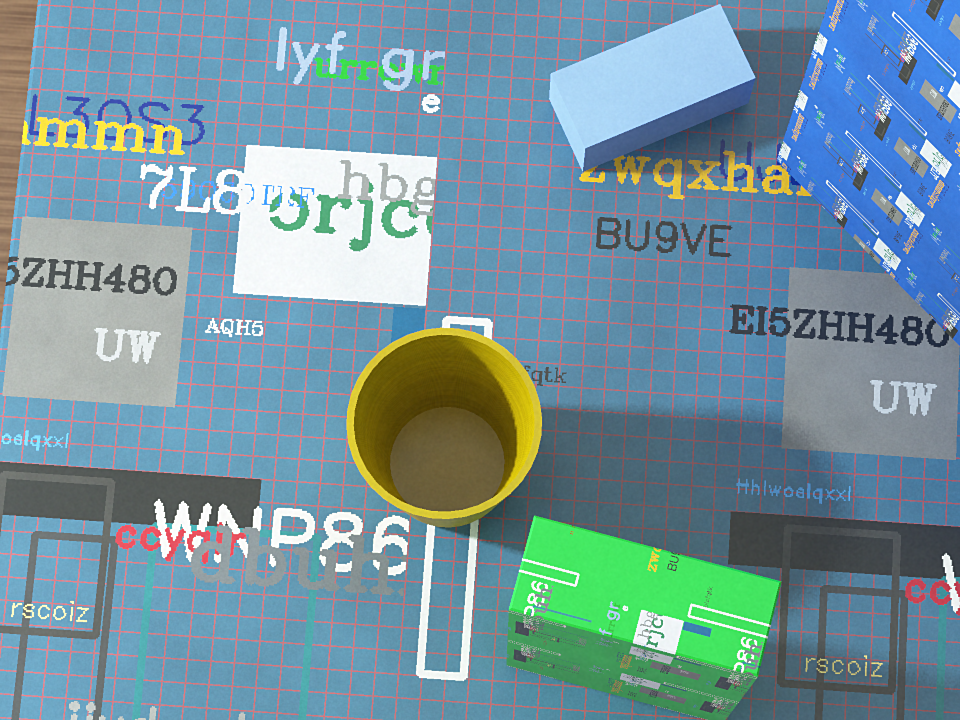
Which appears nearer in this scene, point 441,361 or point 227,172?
point 441,361

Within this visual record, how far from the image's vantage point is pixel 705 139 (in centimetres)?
125.5

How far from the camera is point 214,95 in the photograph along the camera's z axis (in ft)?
4.137

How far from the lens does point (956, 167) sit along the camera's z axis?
1.076m

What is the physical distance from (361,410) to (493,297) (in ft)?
0.377

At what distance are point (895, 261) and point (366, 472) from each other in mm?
259

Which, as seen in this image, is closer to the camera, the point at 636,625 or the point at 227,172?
the point at 636,625

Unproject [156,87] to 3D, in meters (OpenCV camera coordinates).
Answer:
(-0.146, -0.123, 1.262)

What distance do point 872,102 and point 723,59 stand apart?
140 mm

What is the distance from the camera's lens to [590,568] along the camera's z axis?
1.043 meters

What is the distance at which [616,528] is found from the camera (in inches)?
47.79

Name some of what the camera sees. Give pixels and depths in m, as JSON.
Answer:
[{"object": "cup", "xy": [444, 425], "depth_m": 1.221}, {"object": "block", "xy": [651, 87], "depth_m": 1.225}]

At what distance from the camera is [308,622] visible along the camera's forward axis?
3.952ft

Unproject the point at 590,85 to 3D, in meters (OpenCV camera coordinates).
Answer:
(0.048, -0.120, 1.225)

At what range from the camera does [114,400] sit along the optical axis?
4.029 feet

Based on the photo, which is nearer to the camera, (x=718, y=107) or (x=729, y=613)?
(x=729, y=613)

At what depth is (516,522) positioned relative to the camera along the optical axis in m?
1.215

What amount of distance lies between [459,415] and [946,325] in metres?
0.217
